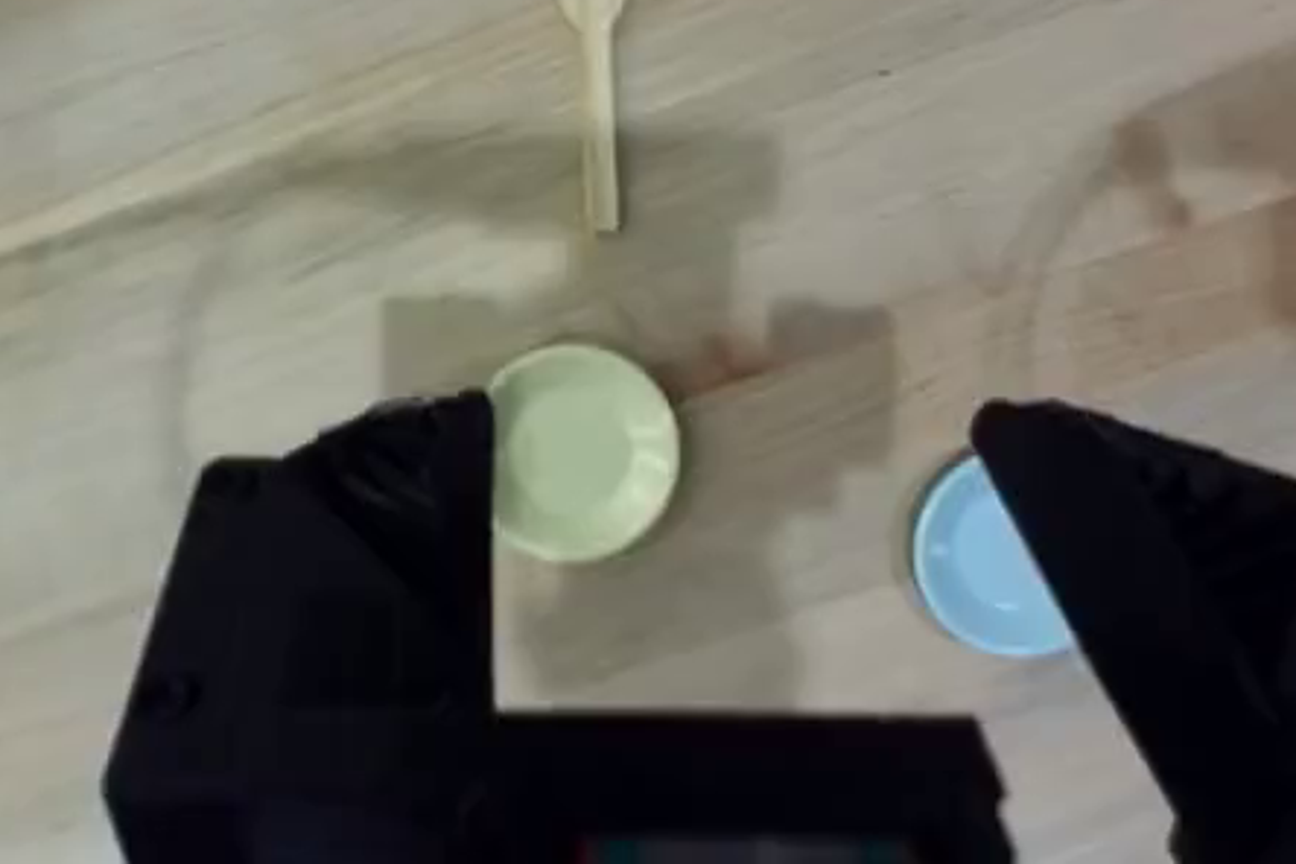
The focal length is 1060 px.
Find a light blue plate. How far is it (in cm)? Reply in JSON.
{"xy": [988, 599], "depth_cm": 40.0}
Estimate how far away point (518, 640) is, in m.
0.409
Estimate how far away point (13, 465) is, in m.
0.410
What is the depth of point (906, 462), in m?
0.402
